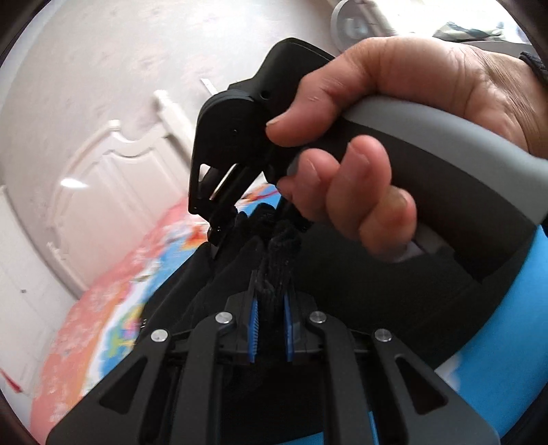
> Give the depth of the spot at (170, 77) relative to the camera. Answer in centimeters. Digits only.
69.0
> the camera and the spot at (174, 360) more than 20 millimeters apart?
yes
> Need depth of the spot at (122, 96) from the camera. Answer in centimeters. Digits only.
68.0
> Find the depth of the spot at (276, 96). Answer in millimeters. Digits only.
107
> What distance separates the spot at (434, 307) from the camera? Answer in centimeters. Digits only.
10.7
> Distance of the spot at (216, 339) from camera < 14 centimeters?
yes
